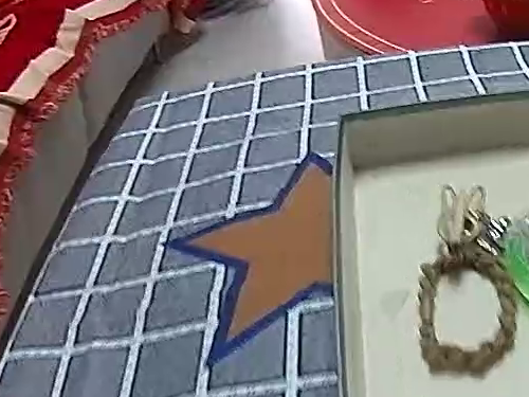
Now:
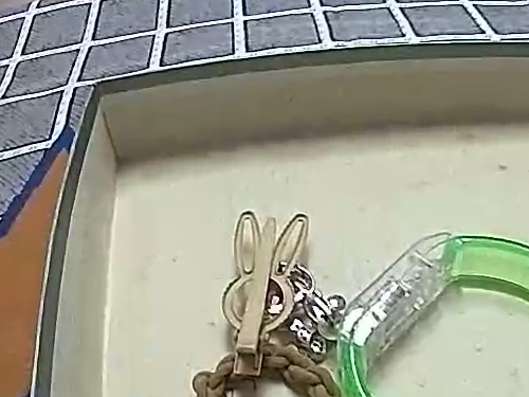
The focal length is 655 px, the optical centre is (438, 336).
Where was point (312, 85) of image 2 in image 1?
[474, 117]
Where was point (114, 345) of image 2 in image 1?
[365, 260]
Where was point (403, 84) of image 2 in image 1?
out of view
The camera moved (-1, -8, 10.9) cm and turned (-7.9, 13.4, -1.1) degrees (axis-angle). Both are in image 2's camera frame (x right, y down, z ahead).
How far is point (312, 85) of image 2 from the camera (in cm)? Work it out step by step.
In image 1: (474, 117)
Lens distortion: too large to triangulate
Depth ~ 20.9 cm
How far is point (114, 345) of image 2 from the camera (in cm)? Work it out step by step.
In image 1: (365, 260)
Lens distortion: too large to triangulate
Depth ~ 16.9 cm
